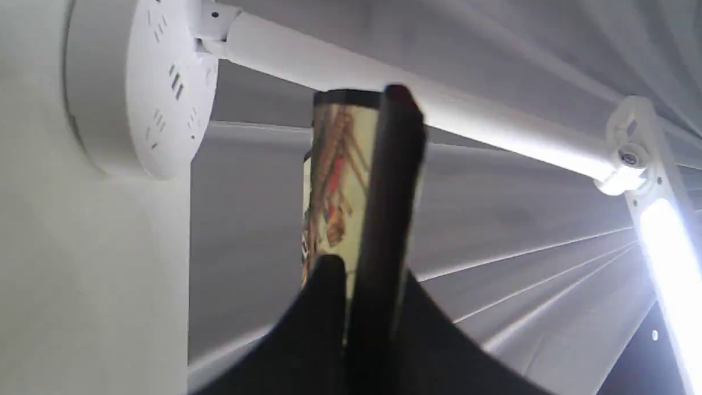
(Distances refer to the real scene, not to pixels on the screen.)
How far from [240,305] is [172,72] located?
1175 millimetres

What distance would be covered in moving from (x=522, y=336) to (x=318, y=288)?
1526 millimetres

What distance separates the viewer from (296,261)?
136.5cm

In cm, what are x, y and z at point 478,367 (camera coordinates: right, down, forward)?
(1.7, 2.3, 7.2)

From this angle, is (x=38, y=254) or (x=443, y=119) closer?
(x=38, y=254)

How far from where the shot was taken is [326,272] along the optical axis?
0.348 feet

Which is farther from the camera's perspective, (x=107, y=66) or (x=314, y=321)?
(x=107, y=66)

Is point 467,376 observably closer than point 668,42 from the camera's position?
Yes

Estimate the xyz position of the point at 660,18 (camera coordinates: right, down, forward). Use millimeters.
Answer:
(692, -400, 1145)

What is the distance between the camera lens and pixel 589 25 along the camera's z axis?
1.14m

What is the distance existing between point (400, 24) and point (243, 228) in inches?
24.85

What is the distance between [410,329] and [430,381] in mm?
17

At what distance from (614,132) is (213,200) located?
1083 millimetres

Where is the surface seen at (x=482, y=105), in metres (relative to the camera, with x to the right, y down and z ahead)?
(0.081, -0.057, 0.318)

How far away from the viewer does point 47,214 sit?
0.873 feet

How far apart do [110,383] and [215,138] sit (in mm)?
892

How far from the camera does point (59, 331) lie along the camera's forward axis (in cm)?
29.6

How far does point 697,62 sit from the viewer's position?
118.3 centimetres

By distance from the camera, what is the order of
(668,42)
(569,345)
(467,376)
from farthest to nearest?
(569,345)
(668,42)
(467,376)

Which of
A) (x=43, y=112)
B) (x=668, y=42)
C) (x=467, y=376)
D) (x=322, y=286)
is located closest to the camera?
(x=467, y=376)

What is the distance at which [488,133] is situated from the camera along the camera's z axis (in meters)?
0.32

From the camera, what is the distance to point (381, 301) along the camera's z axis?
8.4 cm

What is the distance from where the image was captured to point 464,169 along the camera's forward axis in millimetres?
1265
